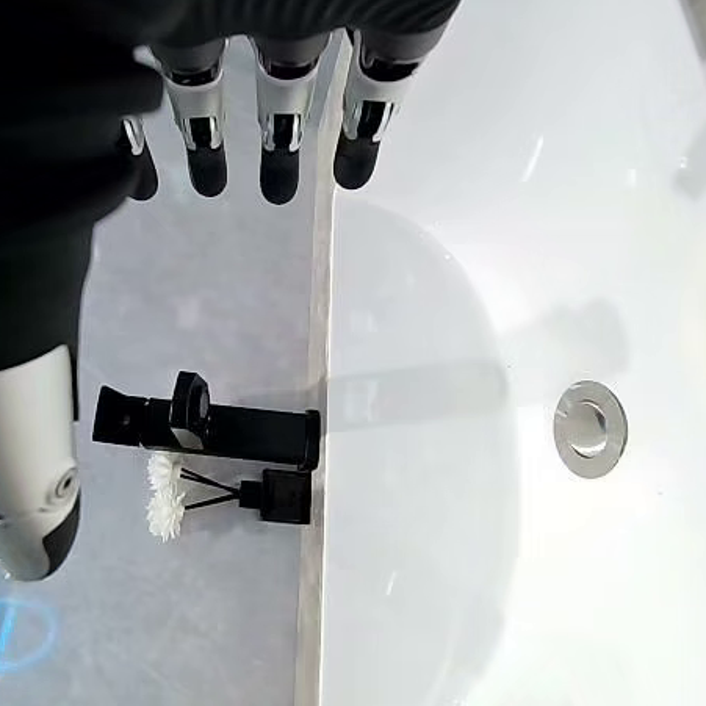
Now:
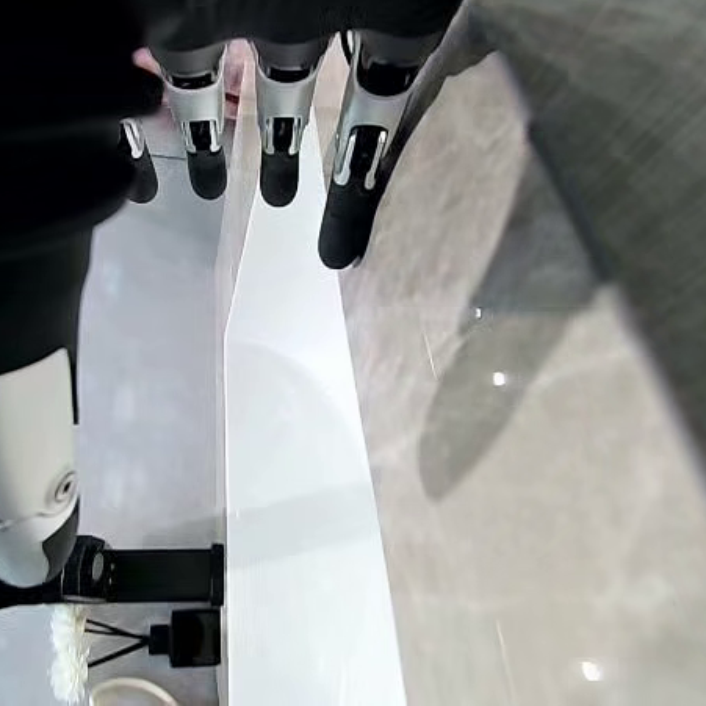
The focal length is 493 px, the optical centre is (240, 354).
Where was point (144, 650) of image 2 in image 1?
[235, 502]
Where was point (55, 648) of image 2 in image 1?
[153, 487]
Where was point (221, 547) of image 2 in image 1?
[317, 413]
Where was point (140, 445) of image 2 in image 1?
[234, 313]
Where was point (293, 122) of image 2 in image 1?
on the gripper
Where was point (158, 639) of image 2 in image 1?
[250, 493]
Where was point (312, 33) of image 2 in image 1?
on the gripper
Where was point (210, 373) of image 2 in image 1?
[309, 245]
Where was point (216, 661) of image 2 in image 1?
[304, 521]
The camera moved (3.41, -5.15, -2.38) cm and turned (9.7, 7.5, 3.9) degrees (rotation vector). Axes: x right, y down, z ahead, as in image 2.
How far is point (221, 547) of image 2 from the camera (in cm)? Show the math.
Same point in image 1: (317, 413)
Lens distortion: small
Corrected for the turn = (317, 413) rotated by (-9.7, -7.5, -3.9) degrees = (260, 496)
Disparity in y = 496 - 547 = -51 px
Pixels from centre = 496 - 354 = 142 px
Depth = (focal length * move down - pixels from centre * move ahead) / disparity = (493 * (-5.15) - 142 * (-2.38)) / (-51) = (-2538.95 - (-337.96)) / (-51) = -2200.99 / (-51) = 43.2 cm
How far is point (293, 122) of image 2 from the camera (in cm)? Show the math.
Same point in image 1: it moves with the camera, so can't triangulate
Depth by eye ~ 12.4 cm
